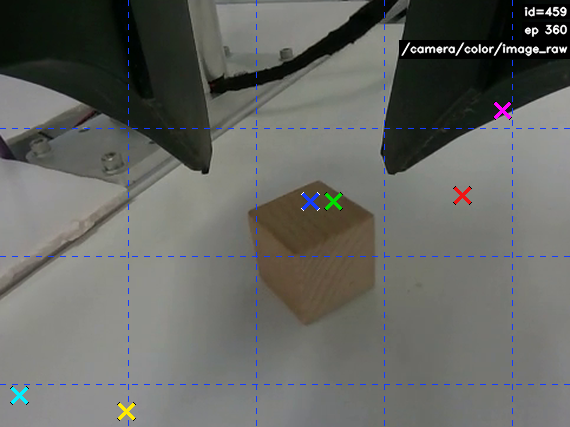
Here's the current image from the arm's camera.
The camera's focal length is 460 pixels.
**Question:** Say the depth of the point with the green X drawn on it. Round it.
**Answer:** That's 15 centimetres.

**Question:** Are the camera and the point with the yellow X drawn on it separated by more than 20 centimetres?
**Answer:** no

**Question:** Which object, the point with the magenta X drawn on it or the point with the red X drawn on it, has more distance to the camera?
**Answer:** The point with the red X drawn on it is further.

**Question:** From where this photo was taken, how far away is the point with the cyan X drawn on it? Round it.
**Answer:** Somewhere near 13 centimetres.

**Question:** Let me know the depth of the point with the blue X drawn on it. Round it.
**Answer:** Its depth is about 15 centimetres.

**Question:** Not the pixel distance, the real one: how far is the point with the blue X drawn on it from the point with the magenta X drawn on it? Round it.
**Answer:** It's about 7 centimetres.

